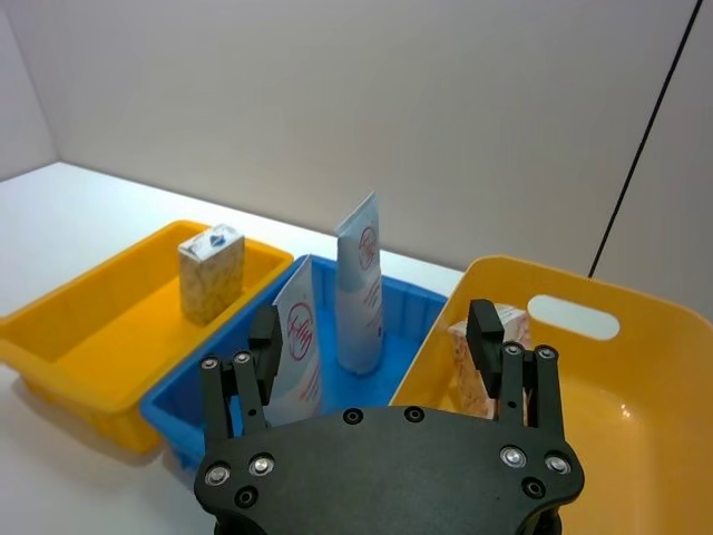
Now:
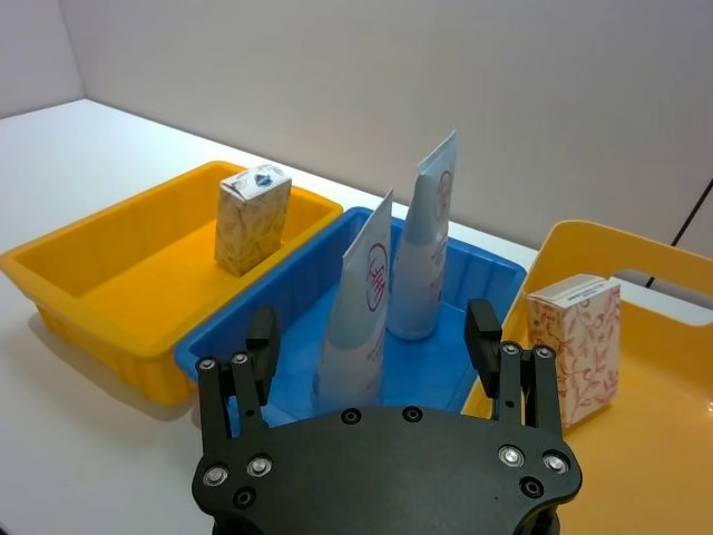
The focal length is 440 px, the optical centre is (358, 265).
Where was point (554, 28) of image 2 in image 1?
[465, 87]
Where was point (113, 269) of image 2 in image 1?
[87, 329]
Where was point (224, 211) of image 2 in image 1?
[184, 270]
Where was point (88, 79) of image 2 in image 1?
[62, 142]
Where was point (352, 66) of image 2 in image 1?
[298, 124]
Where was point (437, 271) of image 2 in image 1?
[371, 312]
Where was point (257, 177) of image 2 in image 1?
[212, 238]
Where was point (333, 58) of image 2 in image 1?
[281, 118]
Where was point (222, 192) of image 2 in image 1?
[181, 255]
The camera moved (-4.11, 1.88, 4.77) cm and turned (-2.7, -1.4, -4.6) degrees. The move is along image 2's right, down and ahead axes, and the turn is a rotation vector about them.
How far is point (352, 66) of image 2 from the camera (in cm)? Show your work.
In image 1: (298, 124)
Lens distortion: small
Corrected for the turn = (298, 124) rotated by (2.7, 1.4, 4.6) degrees = (320, 97)
Shift in x = 320 - 352 = -32 px
Pixels from centre = 320 - 358 = -38 px
Depth = (focal length * move right - pixels from centre * move ahead) / shift = (440 * (-4.11) - (-38) * 4.77) / (-32) = (-1808.4 - (-181.26)) / (-32) = -1627.14 / (-32) = 50.8 cm
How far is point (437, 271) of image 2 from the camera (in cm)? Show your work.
In image 1: (371, 312)
Lens distortion: small
Corrected for the turn = (371, 312) rotated by (2.7, 1.4, 4.6) degrees = (379, 292)
Shift in x = 379 - 437 = -58 px
Pixels from centre = 379 - 358 = 21 px
Depth = (focal length * move right - pixels from centre * move ahead) / shift = (440 * (-4.11) - 21 * 4.77) / (-58) = (-1808.4 - 100.17) / (-58) = -1908.57 / (-58) = 32.9 cm
